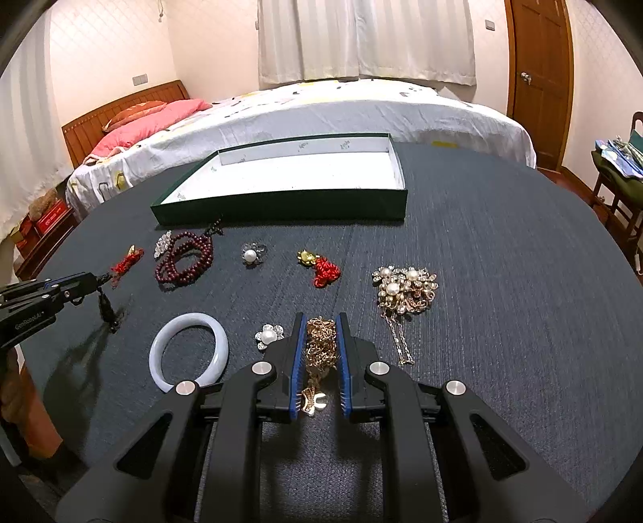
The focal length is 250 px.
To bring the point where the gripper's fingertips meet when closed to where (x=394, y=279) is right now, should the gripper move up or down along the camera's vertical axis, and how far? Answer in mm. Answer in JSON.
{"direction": "up", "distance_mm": 22}

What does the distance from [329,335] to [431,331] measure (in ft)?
0.25

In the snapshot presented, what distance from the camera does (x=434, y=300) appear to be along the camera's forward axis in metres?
0.17

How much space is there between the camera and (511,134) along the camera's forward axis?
0.43 meters

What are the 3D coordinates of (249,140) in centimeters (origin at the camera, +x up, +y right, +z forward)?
(31.7, -19.2, 58.9)

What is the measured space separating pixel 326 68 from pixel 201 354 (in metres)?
1.98

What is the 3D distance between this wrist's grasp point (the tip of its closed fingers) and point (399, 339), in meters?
0.06

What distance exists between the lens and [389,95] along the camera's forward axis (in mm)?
566

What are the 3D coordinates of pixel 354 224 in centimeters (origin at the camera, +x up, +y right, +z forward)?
(3.5, 3.3, 24.9)

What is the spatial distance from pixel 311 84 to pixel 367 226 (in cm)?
168.7

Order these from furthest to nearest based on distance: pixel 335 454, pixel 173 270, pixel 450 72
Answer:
pixel 450 72 > pixel 173 270 > pixel 335 454

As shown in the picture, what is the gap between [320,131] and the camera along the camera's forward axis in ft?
1.79

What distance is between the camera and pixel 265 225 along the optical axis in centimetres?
26.6

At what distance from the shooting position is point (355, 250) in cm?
22.0

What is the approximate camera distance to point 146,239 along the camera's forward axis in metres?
0.29

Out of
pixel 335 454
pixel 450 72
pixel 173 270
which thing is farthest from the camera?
pixel 450 72

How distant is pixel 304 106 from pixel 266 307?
0.53 m

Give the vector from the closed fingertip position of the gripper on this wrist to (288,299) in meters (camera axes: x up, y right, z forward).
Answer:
(0.006, -0.026, 0.059)

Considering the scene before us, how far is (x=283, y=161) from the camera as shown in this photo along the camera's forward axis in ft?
1.33

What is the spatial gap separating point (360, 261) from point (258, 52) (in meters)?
2.18

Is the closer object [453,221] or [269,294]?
[269,294]

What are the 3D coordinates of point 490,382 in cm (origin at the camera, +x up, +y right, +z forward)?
(-7.7, 10.6, 11.5)

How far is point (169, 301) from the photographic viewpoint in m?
0.20

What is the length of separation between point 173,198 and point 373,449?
397mm

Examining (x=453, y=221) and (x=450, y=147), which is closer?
(x=453, y=221)

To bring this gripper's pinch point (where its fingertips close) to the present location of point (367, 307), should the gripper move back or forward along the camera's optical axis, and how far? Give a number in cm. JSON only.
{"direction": "forward", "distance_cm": 4.5}

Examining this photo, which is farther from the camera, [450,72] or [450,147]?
[450,72]
